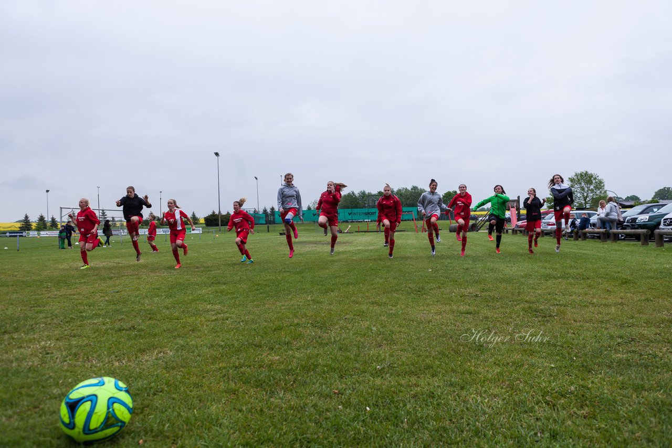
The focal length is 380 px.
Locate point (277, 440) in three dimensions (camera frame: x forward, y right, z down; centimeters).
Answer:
(241, -37, 138)

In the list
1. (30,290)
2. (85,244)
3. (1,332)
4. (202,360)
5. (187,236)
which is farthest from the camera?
(187,236)

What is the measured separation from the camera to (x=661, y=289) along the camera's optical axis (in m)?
6.21

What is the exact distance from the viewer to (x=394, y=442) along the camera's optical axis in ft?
7.80

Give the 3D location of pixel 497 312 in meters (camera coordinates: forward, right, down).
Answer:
(5.12, 2.19, 1.21)

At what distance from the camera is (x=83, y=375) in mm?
3230

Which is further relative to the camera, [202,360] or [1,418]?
[202,360]

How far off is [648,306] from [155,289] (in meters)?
8.10

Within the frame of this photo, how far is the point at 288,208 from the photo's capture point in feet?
38.8

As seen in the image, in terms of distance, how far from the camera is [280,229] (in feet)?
171

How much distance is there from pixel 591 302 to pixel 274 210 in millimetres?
71820

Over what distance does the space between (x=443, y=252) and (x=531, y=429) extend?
1097 centimetres

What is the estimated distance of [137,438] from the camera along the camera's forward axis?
93.5 inches

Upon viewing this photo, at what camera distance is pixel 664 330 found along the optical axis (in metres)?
4.20

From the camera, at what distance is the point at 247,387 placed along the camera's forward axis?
3059 mm

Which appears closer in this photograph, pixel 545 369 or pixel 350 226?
pixel 545 369

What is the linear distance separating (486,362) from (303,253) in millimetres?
11575

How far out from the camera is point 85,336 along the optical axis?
4.36 meters

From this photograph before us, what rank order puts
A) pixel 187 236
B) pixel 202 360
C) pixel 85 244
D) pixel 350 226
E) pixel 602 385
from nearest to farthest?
pixel 602 385
pixel 202 360
pixel 85 244
pixel 187 236
pixel 350 226

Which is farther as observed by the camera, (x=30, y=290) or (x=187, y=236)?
(x=187, y=236)

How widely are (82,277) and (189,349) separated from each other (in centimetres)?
701

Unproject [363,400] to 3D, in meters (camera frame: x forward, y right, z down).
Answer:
(2.87, 0.20, 1.34)

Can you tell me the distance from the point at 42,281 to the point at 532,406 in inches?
395
